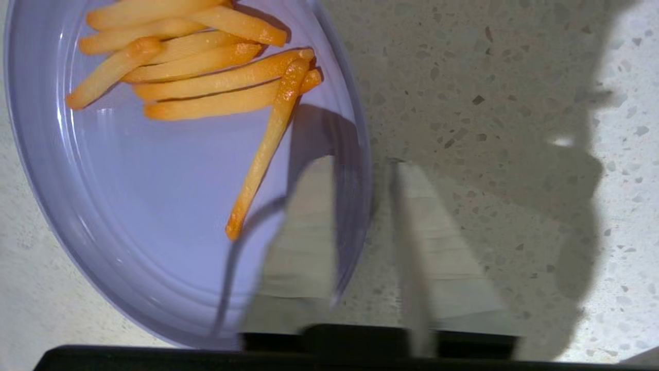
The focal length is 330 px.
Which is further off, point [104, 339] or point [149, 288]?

Farther: point [104, 339]

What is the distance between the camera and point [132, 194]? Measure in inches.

About 7.9 inches.

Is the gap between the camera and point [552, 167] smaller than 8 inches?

Yes

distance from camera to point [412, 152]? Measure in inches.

The camera is 5.6 inches from point [412, 152].

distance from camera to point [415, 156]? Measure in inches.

Depth: 5.6 inches.

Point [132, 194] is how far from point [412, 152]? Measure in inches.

Somewhere around 6.6 inches.

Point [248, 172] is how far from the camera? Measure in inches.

Around 6.6 inches.

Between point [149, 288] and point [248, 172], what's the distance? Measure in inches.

It's about 4.1 inches.

